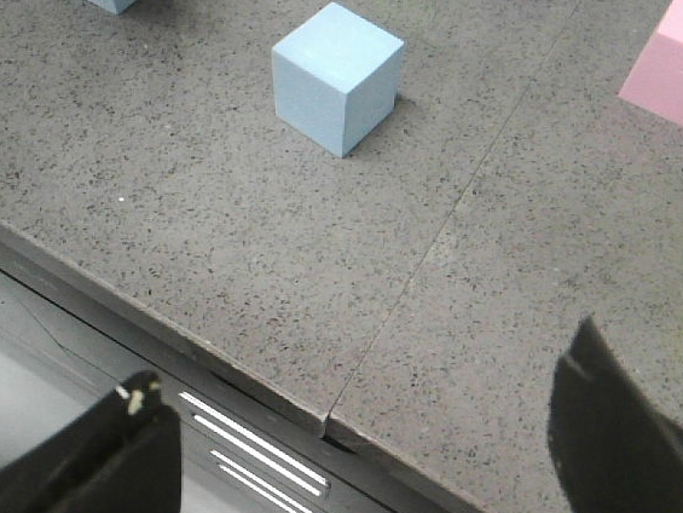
**So how far away from us is the spot at (501,388) in this picture? Roughly is fine.**
approximately 32 cm

**So how far away from us is the spot at (143,213) in this picture? Roughly is fine.**
approximately 36 cm

**So how far away from us is the spot at (463,137) in this picture? Roughly is fine.**
approximately 41 cm

